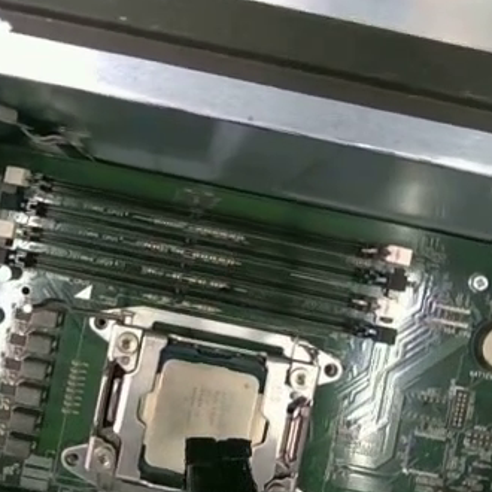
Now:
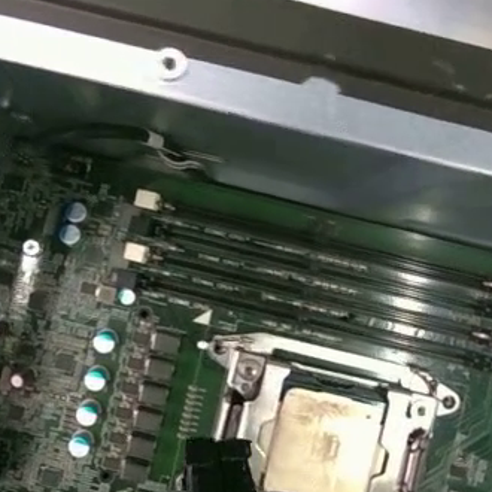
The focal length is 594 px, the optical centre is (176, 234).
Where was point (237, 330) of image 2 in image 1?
[118, 304]
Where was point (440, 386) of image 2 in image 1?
[321, 355]
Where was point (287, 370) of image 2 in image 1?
[164, 342]
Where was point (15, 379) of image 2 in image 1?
out of view
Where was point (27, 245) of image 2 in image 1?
out of view
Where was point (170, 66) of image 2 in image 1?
out of view
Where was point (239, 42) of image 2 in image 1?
out of view
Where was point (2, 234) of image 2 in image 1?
out of view
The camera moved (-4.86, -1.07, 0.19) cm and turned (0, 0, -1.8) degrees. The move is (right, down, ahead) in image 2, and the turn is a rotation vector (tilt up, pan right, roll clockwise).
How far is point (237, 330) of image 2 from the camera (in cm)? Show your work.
In image 1: (118, 304)
Lens distortion: small
Without the rotation = (118, 304) rotated by (0, 0, 1.8) degrees = (116, 302)
Parallax in x = 116 - 237 = -121 px
Pixels from centre = 116 - 176 = -60 px
Depth = (focal length * move right - pixels from centre * move ahead) / parallax = (594 * (-4.86) - (-60) * 0.19) / (-121) = (-2886.84 - (-11.4)) / (-121) = -2875.44 / (-121) = 23.8 cm
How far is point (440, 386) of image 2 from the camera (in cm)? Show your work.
In image 1: (321, 355)
Lens distortion: small
Without the rotation = (321, 355) rotated by (0, 0, 1.8) degrees = (317, 359)
Parallax in x = 317 - 440 = -123 px
Pixels from centre = 317 - 176 = 141 px
Depth = (focal length * move right - pixels from centre * move ahead) / parallax = (594 * (-4.86) - 141 * 0.19) / (-123) = (-2886.84 - 26.79) / (-123) = -2913.63 / (-123) = 23.7 cm
